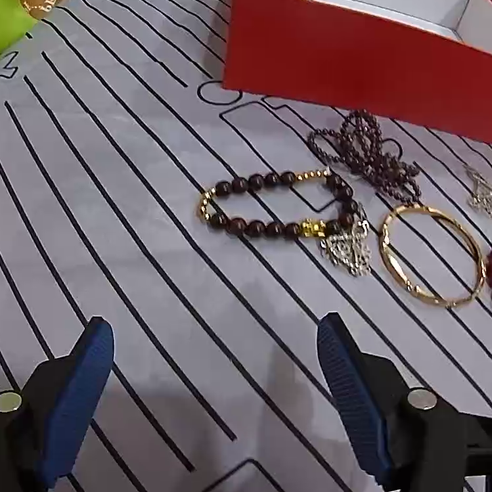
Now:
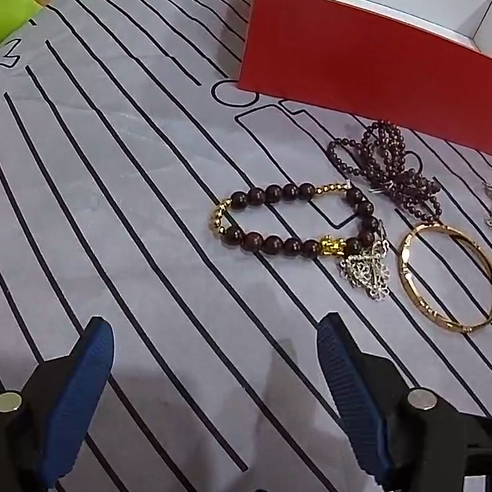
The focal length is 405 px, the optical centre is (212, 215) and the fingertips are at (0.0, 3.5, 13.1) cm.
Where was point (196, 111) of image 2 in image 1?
[183, 111]
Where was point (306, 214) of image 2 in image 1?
[288, 200]
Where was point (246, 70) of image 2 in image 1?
[229, 70]
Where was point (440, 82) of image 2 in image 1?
[415, 71]
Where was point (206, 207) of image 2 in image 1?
[193, 196]
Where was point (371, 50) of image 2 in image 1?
[346, 45]
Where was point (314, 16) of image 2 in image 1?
[294, 16]
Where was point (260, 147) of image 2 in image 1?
[244, 141]
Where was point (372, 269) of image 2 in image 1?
[353, 249]
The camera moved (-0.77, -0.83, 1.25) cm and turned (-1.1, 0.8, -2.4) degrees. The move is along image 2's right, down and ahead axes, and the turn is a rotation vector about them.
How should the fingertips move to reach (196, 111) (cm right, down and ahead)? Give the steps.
Match in image 1: (183, 111)
Lens distortion: small
Without the rotation = (183, 111) rotated by (1.1, -0.8, 2.4) degrees = (182, 101)
Parallax in x = 182 - 196 = -14 px
Pixels from centre = 182 - 212 = -30 px
Depth = (focal length * move right - pixels from centre * move ahead) / parallax = (405 * (-0.77) - (-30) * 1.25) / (-14) = (-311.85 - (-37.5)) / (-14) = -274.35 / (-14) = 19.6 cm
Right of the camera ~ -0.8 cm
Down from the camera ~ -5.2 cm
From the fingertips = (right, down, depth) - fingertips = (-0.8, -5.2, 19.6) - (0.0, 3.5, 13.1) = (-0.8, -8.7, 6.5) cm
Is that point where the fingertips would close? no
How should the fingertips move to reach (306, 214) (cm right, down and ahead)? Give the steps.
Match in image 1: (288, 200)
Lens distortion: small
Without the rotation = (288, 200) rotated by (1.1, -0.8, 2.4) degrees = (283, 195)
Parallax in x = 283 - 306 = -23 px
Pixels from centre = 283 - 212 = 71 px
Depth = (focal length * move right - pixels from centre * move ahead) / parallax = (405 * (-0.77) - 71 * 1.25) / (-23) = (-311.85 - 88.75) / (-23) = -400.6 / (-23) = 17.4 cm
Right of the camera = (x - centre x) * depth / focal length = (306 - 212) * 17.4 / 405 = 4.0 cm
Down from the camera = (y - centre y) * depth / focal length = (214 - 215) * 17.4 / 405 = 0.0 cm
From the fingertips = (right, down, depth) - fingertips = (4.0, 0.0, 17.4) - (0.0, 3.5, 13.1) = (4.0, -3.5, 4.3) cm
Is that point where the fingertips would close? no
